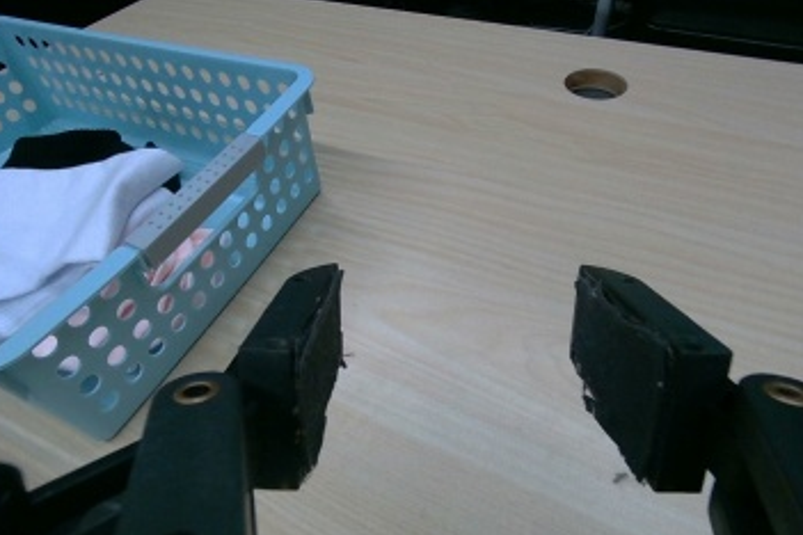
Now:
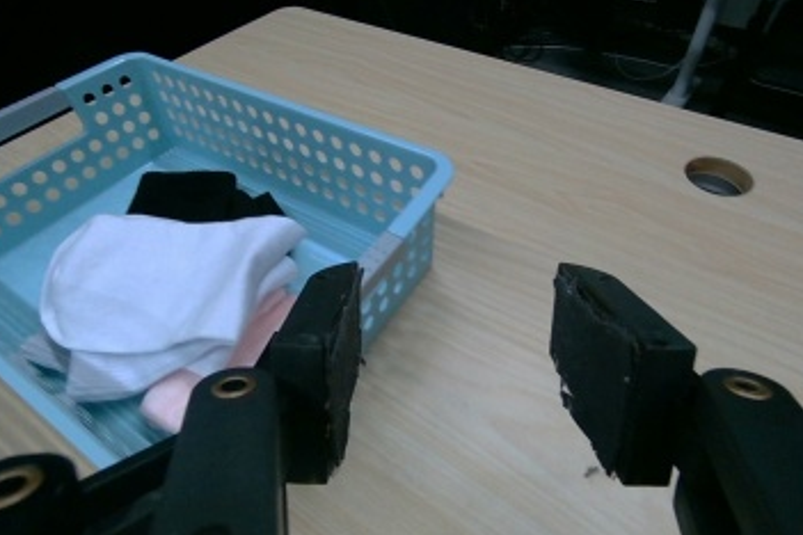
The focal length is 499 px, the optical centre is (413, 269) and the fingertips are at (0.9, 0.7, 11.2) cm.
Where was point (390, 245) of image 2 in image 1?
[247, 144]
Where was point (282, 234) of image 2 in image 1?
[153, 162]
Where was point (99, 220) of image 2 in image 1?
out of view
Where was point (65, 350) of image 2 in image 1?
out of view
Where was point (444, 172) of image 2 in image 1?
[304, 79]
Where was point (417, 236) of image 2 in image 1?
[291, 149]
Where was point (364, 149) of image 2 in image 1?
[233, 76]
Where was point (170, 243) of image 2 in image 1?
[38, 189]
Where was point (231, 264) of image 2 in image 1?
[99, 195]
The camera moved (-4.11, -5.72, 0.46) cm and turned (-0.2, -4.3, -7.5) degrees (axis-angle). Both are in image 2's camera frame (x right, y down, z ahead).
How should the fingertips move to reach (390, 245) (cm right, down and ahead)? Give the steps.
Same point in image 1: (247, 144)
Lens distortion: small
Without the rotation = (247, 144) rotated by (0.2, 4.3, 7.5) degrees = (305, 127)
Disparity in y = 127 - 245 = -118 px
Pixels from centre = 127 - 269 = -142 px
Depth = (focal length · move down - pixels from centre · move ahead) / disparity = (499 · (-5.72) - (-142) · 0.46) / (-118) = (-2854.28 - (-65.32)) / (-118) = -2788.96 / (-118) = 23.6 cm
Right of the camera = (x - centre x) · depth / focal length = (390 - 413) · 23.6 / 499 = -1.1 cm
Down from the camera = (y - centre y) · depth / focal length = (245 - 269) · 23.6 / 499 = -1.1 cm
Offset = (right, down, depth) - fingertips = (-1.1, -1.1, 23.6) - (0.9, 0.7, 11.2) = (-2.0, -1.8, 12.4) cm
Would the fingertips close on that exact spot? no
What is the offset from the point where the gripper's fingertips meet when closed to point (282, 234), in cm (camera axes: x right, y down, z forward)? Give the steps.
Same point in image 1: (153, 162)
Lens distortion: small
Without the rotation = (153, 162) rotated by (0.2, 4.3, 7.5) degrees = (214, 134)
Disparity in y = 134 - 234 = -100 px
Pixels from centre = 134 - 269 = -135 px
Depth = (focal length · move down - pixels from centre · move ahead) / disparity = (499 · (-5.72) - (-135) · 0.46) / (-100) = (-2854.28 - (-62.1)) / (-100) = -2792.18 / (-100) = 27.9 cm
Right of the camera = (x - centre x) · depth / focal length = (282 - 413) · 27.9 / 499 = -7.3 cm
Down from the camera = (y - centre y) · depth / focal length = (234 - 269) · 27.9 / 499 = -2.0 cm
Offset = (right, down, depth) - fingertips = (-7.3, -2.0, 27.9) - (0.9, 0.7, 11.2) = (-8.2, -2.7, 16.7) cm
Would the fingertips close on that exact spot? no
